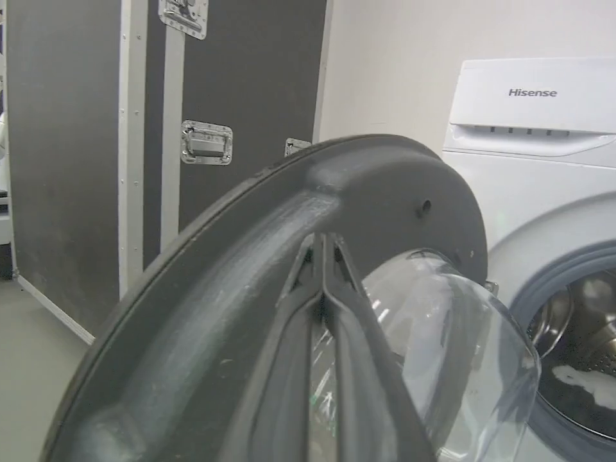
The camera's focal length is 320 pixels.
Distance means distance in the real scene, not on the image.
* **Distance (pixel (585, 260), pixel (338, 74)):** 101 cm
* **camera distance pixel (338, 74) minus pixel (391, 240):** 93 cm
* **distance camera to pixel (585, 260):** 37 cm
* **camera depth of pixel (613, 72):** 33 cm
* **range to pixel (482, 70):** 41 cm
